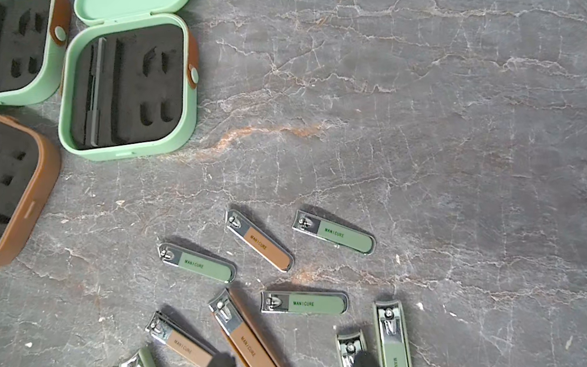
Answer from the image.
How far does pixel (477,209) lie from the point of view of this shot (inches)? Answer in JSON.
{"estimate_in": 9.9}
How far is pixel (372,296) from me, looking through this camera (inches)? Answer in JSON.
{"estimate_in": 9.9}
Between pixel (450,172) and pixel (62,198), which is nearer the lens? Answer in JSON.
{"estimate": "pixel (450,172)"}
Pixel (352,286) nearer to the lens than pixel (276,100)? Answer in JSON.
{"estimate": true}
